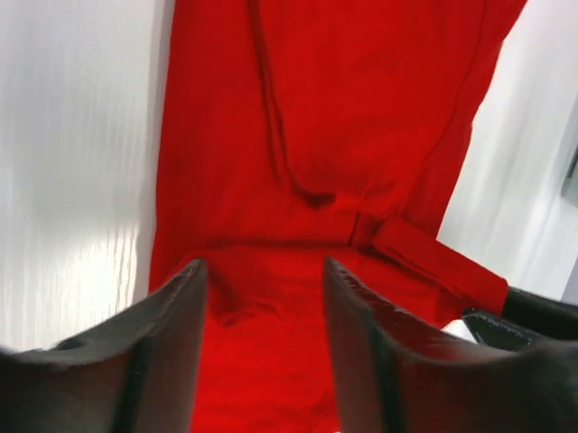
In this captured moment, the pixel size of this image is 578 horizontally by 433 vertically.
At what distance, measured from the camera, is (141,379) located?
0.218ft

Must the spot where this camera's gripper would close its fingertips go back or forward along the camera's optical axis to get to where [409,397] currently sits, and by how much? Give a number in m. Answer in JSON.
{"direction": "back", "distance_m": 0.091}

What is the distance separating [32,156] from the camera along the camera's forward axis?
13.3cm

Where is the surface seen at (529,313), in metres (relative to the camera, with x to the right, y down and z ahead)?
(0.149, 0.060, 0.248)

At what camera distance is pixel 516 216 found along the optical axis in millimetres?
405

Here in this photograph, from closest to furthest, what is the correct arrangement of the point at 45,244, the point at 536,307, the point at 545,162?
the point at 45,244
the point at 536,307
the point at 545,162

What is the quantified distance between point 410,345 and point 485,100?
0.29m

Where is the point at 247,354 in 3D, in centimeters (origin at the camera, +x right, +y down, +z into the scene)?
(-2.3, 7.5, 21.3)

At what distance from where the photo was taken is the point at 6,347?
14.6 centimetres

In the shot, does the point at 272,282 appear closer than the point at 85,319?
No

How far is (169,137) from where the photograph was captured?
0.16 m

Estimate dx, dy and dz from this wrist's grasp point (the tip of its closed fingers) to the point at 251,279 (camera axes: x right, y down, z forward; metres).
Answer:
(-0.010, 0.013, 0.052)

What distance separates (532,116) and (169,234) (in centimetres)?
34.3

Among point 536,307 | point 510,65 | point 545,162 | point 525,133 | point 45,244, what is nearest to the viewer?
point 45,244

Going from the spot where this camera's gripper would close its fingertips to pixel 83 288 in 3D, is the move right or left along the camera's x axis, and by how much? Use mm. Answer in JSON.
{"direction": "left", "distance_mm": 76}

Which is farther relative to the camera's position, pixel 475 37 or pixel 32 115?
pixel 475 37

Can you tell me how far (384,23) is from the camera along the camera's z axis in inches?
8.23

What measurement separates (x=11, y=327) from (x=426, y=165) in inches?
9.56

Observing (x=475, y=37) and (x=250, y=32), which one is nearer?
(x=250, y=32)

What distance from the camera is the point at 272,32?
171mm

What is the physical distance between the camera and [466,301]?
0.822 feet

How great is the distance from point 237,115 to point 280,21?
0.05 m

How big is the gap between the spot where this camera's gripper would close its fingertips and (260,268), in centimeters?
5.5

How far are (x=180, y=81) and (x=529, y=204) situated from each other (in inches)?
15.57

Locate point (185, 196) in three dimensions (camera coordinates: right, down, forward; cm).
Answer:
(-4.5, -0.9, 16.8)

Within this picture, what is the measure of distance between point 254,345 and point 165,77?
143 mm

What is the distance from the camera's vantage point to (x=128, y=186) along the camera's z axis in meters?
0.16
